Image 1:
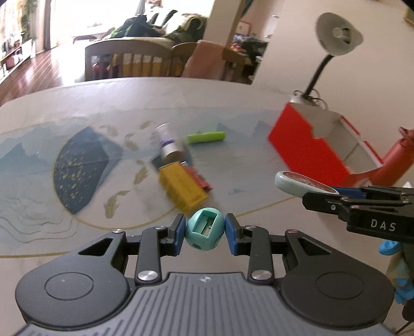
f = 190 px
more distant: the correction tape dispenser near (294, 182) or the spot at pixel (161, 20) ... the spot at pixel (161, 20)
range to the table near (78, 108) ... 13.6 in
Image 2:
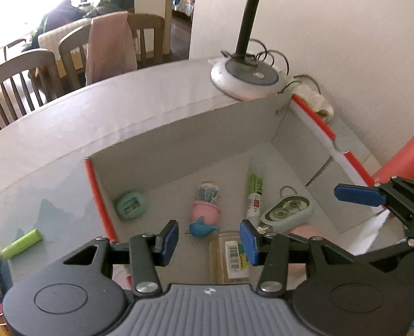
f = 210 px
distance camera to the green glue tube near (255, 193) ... 10.1 in
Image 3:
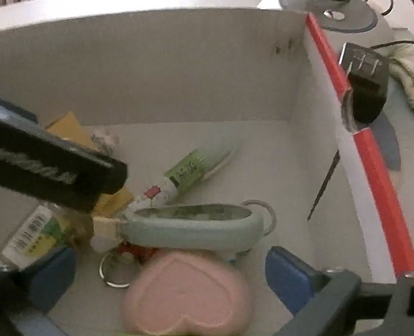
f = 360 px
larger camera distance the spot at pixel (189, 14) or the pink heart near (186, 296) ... the spot at pixel (189, 14)
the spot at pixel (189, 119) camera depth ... 11.9 in
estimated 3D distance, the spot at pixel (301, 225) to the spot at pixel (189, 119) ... 5.0 in
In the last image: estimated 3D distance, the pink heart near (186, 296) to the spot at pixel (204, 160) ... 4.2 in
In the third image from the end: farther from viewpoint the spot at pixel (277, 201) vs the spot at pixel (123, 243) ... the spot at pixel (277, 201)
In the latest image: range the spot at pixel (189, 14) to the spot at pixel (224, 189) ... 4.9 in
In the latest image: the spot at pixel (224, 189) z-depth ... 10.3 in
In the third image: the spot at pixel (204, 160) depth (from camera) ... 10.1 in
